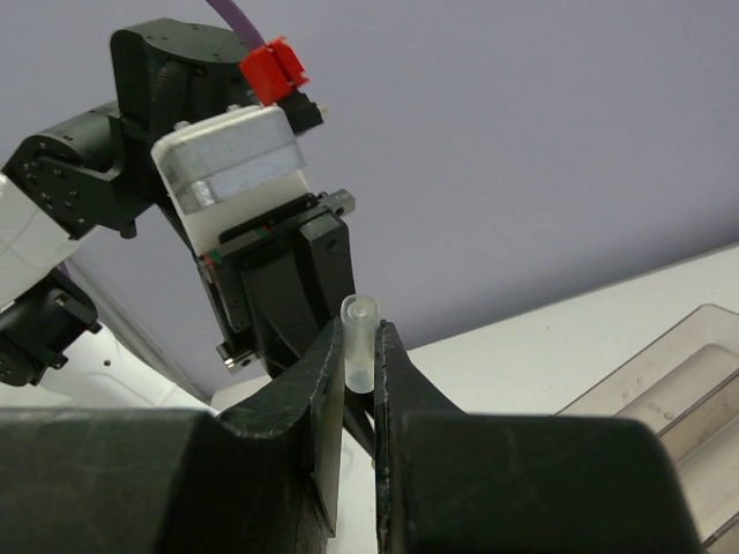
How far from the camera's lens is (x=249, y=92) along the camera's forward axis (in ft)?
0.720

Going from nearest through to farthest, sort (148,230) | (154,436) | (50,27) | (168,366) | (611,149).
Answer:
(154,436), (50,27), (611,149), (148,230), (168,366)

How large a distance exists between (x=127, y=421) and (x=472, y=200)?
64.3 centimetres

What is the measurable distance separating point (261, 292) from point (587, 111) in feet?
1.804

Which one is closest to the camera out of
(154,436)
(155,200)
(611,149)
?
(154,436)

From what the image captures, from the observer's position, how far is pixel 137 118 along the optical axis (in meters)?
0.242

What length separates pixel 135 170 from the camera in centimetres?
25.7

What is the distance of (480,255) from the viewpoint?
69.3cm

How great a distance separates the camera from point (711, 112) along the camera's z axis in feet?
1.906

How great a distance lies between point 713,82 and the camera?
562 millimetres

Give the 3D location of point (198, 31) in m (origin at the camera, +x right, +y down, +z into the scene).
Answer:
(-0.090, -0.121, 0.224)

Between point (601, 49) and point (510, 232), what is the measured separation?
0.847 ft

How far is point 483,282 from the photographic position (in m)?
0.718

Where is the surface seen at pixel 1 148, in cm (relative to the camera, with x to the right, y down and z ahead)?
(-49.8, -16.7, 59.3)

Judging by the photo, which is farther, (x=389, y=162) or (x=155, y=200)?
(x=389, y=162)

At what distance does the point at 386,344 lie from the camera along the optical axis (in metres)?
0.117

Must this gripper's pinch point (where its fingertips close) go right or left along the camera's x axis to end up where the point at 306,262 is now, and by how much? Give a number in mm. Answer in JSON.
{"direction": "left", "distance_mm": 27}

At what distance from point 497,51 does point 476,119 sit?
0.270 feet

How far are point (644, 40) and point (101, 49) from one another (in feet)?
2.130

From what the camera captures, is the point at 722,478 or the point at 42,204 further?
the point at 722,478

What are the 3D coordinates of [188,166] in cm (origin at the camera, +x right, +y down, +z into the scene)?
(-6.0, -3.4, 14.2)

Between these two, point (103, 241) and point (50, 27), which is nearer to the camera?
point (50, 27)

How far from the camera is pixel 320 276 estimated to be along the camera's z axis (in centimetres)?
20.5

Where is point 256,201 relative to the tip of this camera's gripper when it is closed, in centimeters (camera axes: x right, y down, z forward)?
(-4.8, -5.1, 4.9)

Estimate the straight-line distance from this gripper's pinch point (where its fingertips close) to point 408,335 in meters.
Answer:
0.635

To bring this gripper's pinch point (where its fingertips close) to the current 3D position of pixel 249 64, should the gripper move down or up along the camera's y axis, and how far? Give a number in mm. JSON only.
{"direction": "up", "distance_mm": 95}

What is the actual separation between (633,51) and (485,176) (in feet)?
0.742
